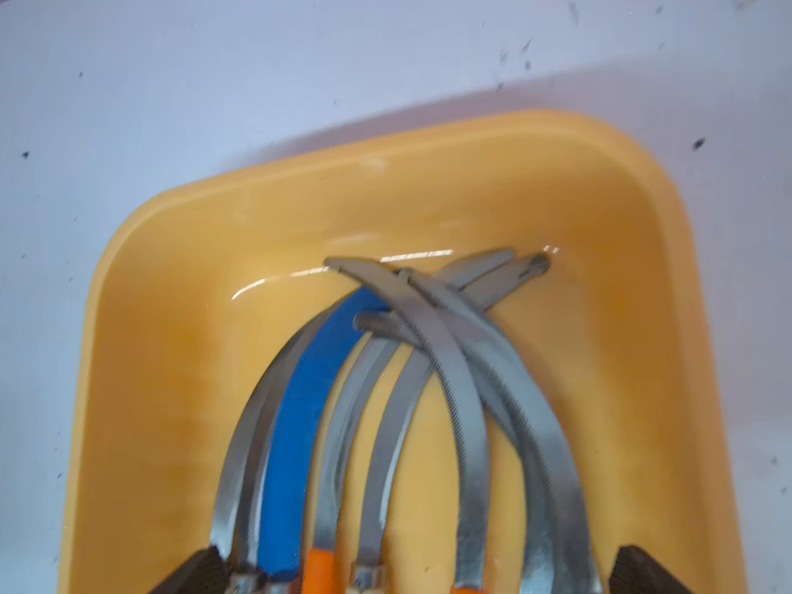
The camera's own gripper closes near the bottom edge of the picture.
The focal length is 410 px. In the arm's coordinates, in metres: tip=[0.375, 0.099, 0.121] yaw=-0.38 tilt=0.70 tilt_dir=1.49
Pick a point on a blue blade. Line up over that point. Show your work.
Blue blade: at (320, 364)
Going straight down, the gripper lands at: (475, 503)
Error right in the picture ≈ -0.083 m
Error up in the picture ≈ 0.062 m
Picture right, in the arm's axes = (cos(yaw), sin(yaw)) = (cos(-0.38), sin(-0.38)) = (0.929, -0.371)
Picture up, in the arm's axes = (-sin(yaw), cos(yaw)) = (0.371, 0.929)
Move = error right × picture right + error up × picture up = -0.083 × (0.929, -0.371) + 0.062 × (0.371, 0.929) = (-0.054, 0.088) m
Goal = tip + move = (0.375, 0.099) + (-0.054, 0.088) = (0.321, 0.187) m
Distance to move = √((-0.054)² + 0.088²) = 0.103 m
Lined up to begin with (within 0.02 m)? 0.103 ≥ 0.02, so no
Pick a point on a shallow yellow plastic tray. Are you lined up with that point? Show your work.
Shallow yellow plastic tray: at (210, 280)
Going straight down, the gripper lands at: (475, 503)
Error right in the picture ≈ -0.149 m
Error up in the picture ≈ 0.107 m
Picture right, in the arm's axes = (cos(yaw), sin(yaw)) = (cos(-0.38), sin(-0.38)) = (0.929, -0.371)
Picture up, in the arm's axes = (-sin(yaw), cos(yaw)) = (0.371, 0.929)
Move = error right × picture right + error up × picture up = -0.149 × (0.929, -0.371) + 0.107 × (0.371, 0.929) = (-0.099, 0.155) m
Goal = tip + move = (0.375, 0.099) + (-0.099, 0.155) = (0.276, 0.254) m
Distance to move = √((-0.099)² + 0.155²) = 0.184 m
Lined up (within 0.02 m)? 0.184 ≥ 0.02, so no
